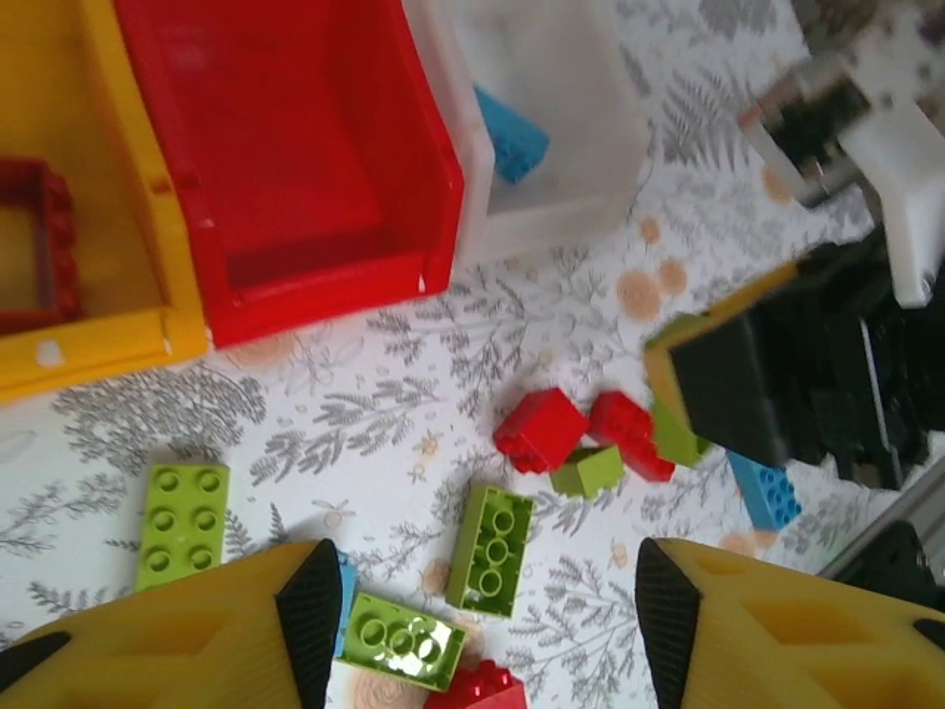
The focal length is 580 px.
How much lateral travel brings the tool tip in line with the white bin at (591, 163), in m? right by 0.07 m
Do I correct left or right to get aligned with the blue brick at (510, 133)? right
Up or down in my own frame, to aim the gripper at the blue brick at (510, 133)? up
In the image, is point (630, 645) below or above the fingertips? below
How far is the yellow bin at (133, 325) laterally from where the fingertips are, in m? left by 0.14 m
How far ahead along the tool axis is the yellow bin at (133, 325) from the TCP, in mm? 138 mm
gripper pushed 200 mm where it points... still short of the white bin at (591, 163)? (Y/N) Y
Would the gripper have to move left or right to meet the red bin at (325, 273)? left
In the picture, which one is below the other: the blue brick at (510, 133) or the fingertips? the fingertips
